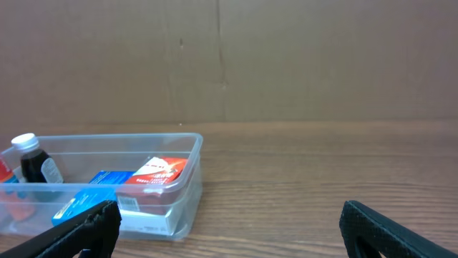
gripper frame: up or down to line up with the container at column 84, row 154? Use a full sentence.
For pointing at the container at column 84, row 154, the required vertical shift in the gripper's frame is down.

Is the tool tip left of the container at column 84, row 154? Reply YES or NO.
NO

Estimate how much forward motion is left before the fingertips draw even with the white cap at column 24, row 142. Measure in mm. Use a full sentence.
Projected onto the approach axis, the distance from the fingertips to the white cap at column 24, row 142 comes to 248 mm.

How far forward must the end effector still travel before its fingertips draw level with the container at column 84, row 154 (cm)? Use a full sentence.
In the pointing direction, the distance still to close between the jaws and the container at column 84, row 154 is 28.5 cm.

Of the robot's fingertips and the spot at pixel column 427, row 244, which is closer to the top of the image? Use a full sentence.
The robot's fingertips are nearer the top of the image than the spot at pixel column 427, row 244.

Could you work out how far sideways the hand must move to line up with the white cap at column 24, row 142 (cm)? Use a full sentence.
Lining my fingers up with the white cap at column 24, row 142 takes a sideways move of 32.2 cm left.

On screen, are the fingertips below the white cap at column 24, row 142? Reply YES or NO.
YES.

